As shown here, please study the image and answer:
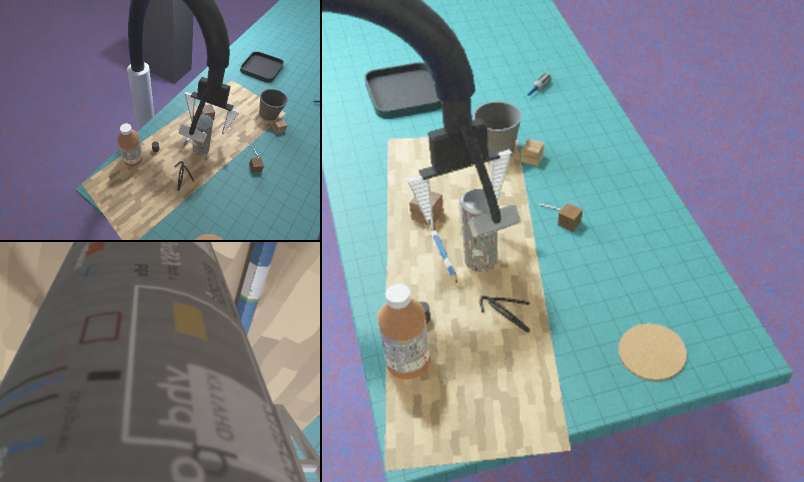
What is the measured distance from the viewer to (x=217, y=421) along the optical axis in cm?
3.6

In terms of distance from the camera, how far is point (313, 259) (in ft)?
0.465

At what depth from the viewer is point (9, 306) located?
0.508 feet

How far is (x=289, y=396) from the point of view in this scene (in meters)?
0.203

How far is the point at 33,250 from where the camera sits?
0.444 ft

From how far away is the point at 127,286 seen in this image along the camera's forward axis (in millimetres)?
55

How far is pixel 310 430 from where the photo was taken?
0.227 meters

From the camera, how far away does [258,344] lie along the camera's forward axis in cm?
17.4
